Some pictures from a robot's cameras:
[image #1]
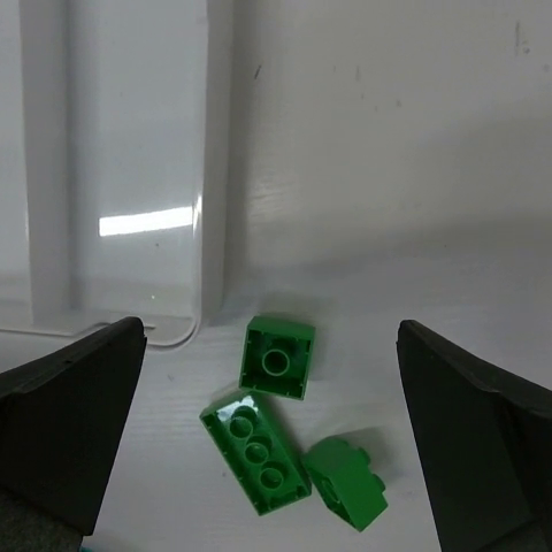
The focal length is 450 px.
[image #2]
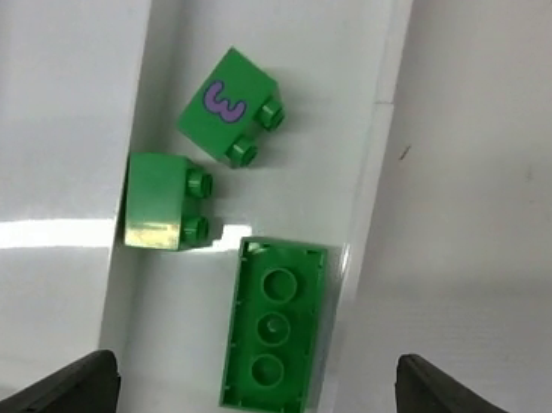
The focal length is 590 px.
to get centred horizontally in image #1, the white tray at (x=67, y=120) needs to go right.
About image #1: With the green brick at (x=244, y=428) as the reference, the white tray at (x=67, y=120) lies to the left in the picture.
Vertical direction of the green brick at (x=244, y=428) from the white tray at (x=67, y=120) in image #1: down
